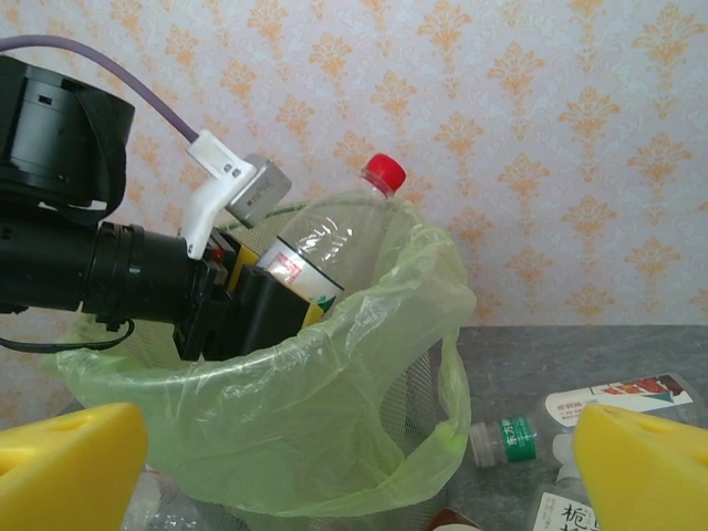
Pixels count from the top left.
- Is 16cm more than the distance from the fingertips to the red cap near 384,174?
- no
